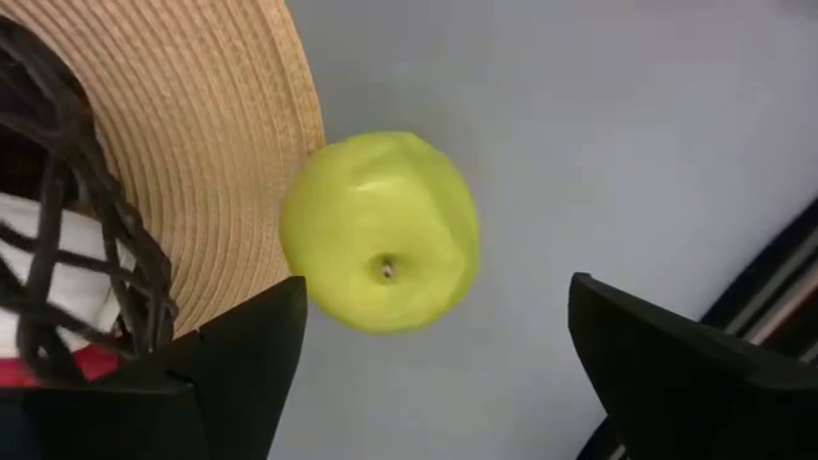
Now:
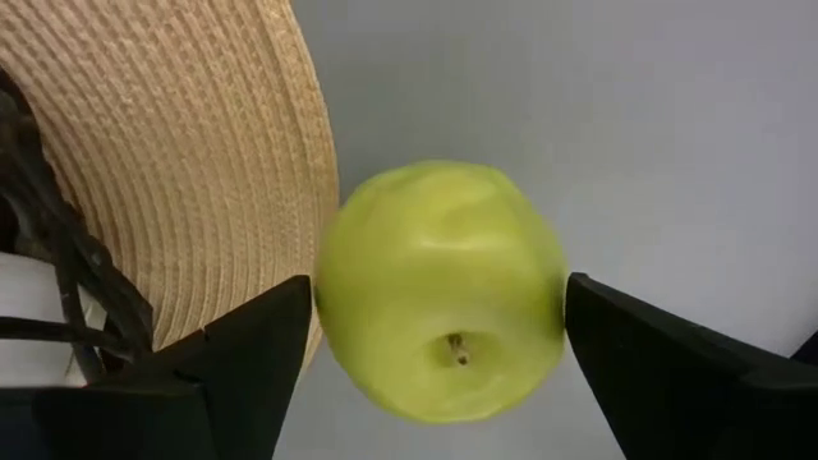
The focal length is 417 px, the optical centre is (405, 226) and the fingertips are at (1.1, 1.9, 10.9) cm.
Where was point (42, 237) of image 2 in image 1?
[93, 198]
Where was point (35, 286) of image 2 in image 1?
[87, 236]
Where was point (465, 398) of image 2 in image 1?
[400, 308]
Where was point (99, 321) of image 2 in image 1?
[130, 265]
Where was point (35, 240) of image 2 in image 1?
[89, 203]
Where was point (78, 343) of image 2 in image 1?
[115, 277]
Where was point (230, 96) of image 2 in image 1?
[245, 93]
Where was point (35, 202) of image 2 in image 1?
[91, 175]
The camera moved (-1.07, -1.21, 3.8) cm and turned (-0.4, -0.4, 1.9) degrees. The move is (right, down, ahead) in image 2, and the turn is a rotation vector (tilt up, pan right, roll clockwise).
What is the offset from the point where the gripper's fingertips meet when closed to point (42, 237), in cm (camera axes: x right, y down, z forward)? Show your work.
Same point in image 1: (93, 198)
Lens distortion: small
Corrected for the turn = (93, 198) rotated by (0.4, 0.4, -1.9) degrees = (97, 205)
Parallax in x = 97 − 42 = 55 px
Pixels from centre = 97 − 405 = -308 px
Depth = (focal length × move right − pixels from centre × move ahead) / parallax = (417 × (-1.07) − (-308) × 3.8) / 55 = (-446.19 − (-1170.4)) / 55 = 724.21 / 55 = 13.2 cm
Right of the camera ≈ -11.7 cm
Down from the camera ≈ 0.4 cm
From the fingertips = (right, down, depth) − fingertips = (-11.7, 0.4, 13.2) − (1.1, 1.9, 10.9) = (-12.8, -1.5, 2.3) cm
Between the fingers? no
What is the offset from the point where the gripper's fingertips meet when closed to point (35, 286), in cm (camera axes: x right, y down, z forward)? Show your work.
Same point in image 1: (87, 236)
Lens distortion: small
Corrected for the turn = (87, 236) rotated by (0.4, 0.4, -1.9) degrees = (92, 243)
Parallax in x = 92 − 35 = 57 px
Pixels from centre = 92 − 405 = -313 px
Depth = (focal length × move right − pixels from centre × move ahead) / parallax = (417 × (-1.07) − (-313) × 3.8) / 57 = (-446.19 − (-1189.4)) / 57 = 743.21 / 57 = 13.0 cm
Right of the camera ≈ -11.7 cm
Down from the camera ≈ 1.9 cm
From the fingertips = (right, down, depth) − fingertips = (-11.7, 1.9, 13.0) − (1.1, 1.9, 10.9) = (-12.8, 0.0, 2.1) cm
Between the fingers? no
